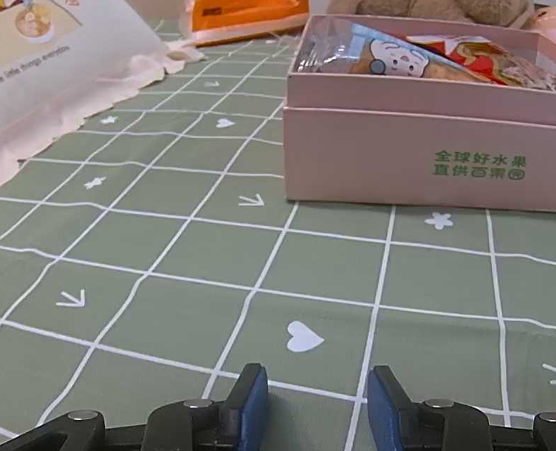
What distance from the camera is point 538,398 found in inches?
6.21

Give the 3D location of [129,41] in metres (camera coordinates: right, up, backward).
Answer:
(-0.150, 0.186, -0.494)

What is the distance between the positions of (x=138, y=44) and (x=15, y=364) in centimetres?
40.1

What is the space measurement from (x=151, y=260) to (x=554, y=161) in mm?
207

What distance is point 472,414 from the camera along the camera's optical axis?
9.2 centimetres

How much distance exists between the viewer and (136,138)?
360mm

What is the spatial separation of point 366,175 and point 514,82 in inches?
4.14

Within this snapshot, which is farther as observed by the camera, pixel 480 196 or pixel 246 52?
pixel 246 52

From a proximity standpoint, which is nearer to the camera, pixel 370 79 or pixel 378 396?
pixel 378 396

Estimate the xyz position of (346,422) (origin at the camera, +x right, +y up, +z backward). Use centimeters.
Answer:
(2.1, -6.2, -15.7)

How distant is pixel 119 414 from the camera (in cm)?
16.2

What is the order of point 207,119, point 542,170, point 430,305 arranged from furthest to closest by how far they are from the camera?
1. point 207,119
2. point 542,170
3. point 430,305

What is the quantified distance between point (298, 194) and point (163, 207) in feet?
0.236

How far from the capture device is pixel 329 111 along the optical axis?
0.248 meters

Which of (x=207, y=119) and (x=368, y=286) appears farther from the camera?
(x=207, y=119)

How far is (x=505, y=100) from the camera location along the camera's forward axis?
0.235 metres

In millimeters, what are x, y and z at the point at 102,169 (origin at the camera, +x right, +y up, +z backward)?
(-112, 37, -323)

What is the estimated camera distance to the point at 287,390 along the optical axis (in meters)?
0.171

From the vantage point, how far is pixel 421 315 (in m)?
0.199

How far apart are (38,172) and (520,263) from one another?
296mm

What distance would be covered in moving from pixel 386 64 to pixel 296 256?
0.108 m

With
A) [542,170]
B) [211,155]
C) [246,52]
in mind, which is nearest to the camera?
[542,170]

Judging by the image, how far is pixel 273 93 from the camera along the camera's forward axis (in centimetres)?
43.6
